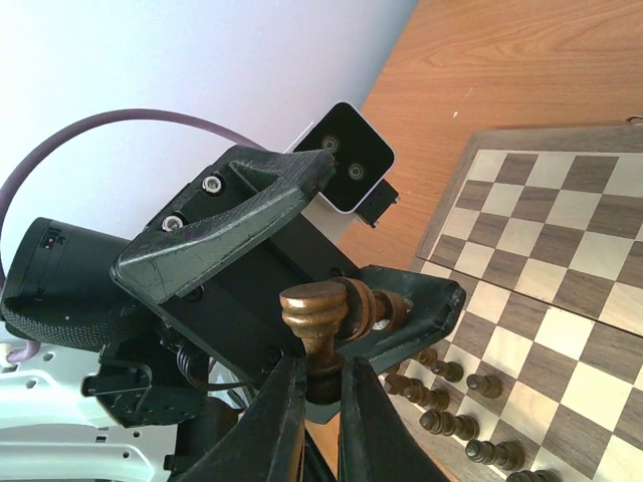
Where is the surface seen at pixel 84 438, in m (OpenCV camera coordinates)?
(-0.210, 0.177, 0.345)

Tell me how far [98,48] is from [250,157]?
0.534 metres

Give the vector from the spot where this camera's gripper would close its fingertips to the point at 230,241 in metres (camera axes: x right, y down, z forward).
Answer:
(-0.026, -0.032, 0.013)

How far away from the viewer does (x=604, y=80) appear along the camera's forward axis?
337mm

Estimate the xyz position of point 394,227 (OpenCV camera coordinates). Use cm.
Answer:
(8.9, -1.4, 48.1)

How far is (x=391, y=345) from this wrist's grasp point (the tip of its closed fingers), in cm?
2.5

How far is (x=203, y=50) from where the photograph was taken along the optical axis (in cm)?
58.8

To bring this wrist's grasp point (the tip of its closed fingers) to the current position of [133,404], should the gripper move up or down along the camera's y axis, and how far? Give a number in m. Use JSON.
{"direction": "down", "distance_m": 0.075}

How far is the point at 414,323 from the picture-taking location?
110 millimetres

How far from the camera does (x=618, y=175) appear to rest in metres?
0.276

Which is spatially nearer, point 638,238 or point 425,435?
point 638,238

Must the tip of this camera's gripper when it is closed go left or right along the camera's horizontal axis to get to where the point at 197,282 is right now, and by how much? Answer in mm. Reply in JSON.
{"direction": "left", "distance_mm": 41}

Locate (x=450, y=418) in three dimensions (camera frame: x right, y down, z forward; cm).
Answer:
(9.0, 12.4, 27.0)

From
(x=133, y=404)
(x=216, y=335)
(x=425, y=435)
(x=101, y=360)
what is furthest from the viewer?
(x=425, y=435)

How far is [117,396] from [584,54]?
47.7cm

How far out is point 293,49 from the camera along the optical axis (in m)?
0.643

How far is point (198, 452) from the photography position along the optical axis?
0.379 m

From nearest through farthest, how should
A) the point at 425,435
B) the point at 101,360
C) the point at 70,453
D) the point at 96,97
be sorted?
the point at 101,360 → the point at 425,435 → the point at 70,453 → the point at 96,97

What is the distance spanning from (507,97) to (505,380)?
29.2 cm

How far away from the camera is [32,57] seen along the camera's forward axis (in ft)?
1.666

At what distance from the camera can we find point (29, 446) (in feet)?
1.070

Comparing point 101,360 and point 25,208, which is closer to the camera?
point 101,360

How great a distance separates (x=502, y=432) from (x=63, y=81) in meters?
0.644

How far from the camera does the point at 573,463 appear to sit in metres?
0.233

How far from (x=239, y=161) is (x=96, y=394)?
0.640 feet

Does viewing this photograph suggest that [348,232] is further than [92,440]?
Yes

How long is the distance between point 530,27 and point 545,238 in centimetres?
27.2
